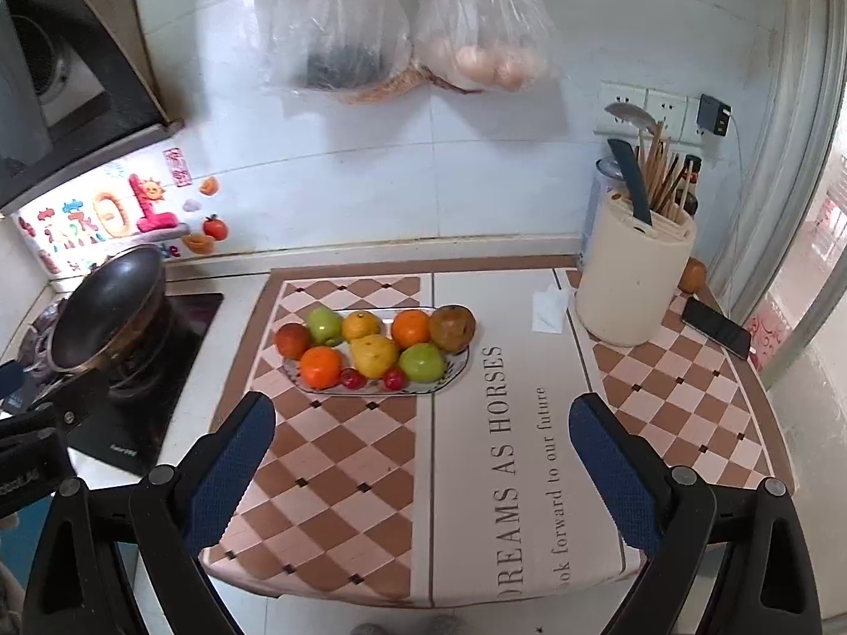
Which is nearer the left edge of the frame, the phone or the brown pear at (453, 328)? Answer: the brown pear
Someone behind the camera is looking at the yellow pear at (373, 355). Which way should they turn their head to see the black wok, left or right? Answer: left
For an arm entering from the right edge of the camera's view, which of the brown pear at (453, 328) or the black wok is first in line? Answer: the brown pear
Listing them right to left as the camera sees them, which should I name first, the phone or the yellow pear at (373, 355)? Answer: the phone
